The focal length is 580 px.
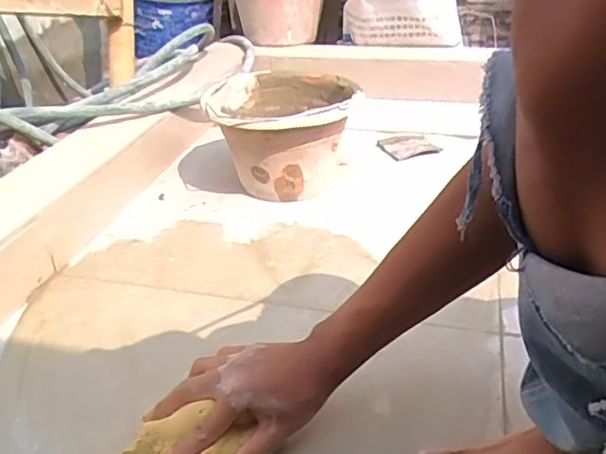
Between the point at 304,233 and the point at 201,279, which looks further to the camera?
the point at 304,233

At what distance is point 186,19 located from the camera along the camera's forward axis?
64.04 inches

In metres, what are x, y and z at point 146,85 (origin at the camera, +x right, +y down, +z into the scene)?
(-0.298, -0.271, 1.099)

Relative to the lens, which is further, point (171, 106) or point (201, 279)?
point (171, 106)

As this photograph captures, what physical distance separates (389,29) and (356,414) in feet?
3.499

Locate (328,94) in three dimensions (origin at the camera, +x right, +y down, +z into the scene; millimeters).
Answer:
(44, -231, 1000)

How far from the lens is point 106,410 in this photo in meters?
0.593

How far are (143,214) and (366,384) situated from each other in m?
0.487

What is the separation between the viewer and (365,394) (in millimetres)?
584

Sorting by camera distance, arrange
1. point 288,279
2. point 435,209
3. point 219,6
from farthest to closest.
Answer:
1. point 219,6
2. point 288,279
3. point 435,209

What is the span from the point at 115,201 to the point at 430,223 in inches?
24.18

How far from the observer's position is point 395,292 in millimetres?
479

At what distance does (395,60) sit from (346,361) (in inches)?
40.20

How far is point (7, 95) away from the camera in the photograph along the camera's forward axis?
141.4cm

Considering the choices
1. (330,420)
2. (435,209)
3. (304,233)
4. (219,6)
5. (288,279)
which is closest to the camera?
(435,209)

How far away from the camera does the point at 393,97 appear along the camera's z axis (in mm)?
1276

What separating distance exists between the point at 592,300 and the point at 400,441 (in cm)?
34.5

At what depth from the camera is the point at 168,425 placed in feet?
1.688

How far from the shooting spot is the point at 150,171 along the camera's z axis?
40.56 inches

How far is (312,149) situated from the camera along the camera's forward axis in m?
0.897

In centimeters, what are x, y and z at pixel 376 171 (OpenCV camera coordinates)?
(13.3, -10.0, 104.4)

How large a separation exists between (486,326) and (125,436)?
41.3 centimetres

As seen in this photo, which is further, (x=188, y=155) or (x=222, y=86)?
(x=188, y=155)
